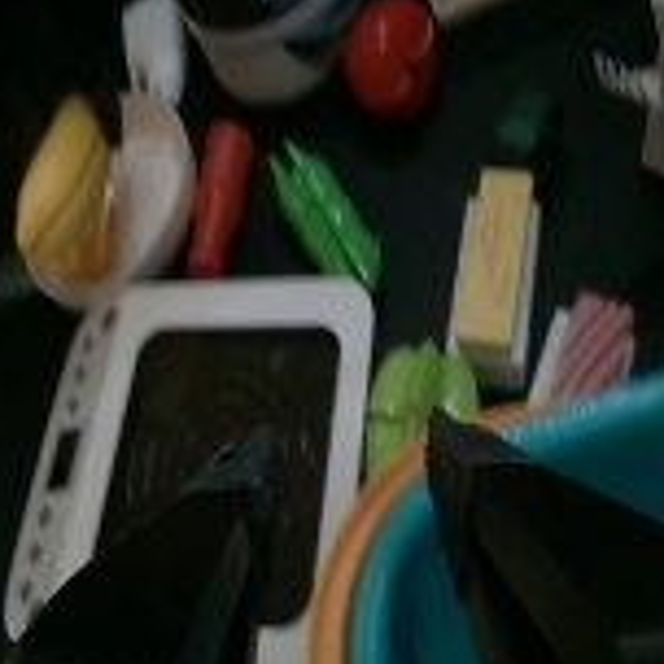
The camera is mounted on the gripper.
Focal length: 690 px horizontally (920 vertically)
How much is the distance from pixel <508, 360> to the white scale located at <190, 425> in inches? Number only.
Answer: 6.0
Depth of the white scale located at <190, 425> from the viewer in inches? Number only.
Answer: 13.1
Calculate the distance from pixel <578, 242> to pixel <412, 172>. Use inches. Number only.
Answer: 3.6
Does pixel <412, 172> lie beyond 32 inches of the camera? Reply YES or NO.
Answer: NO
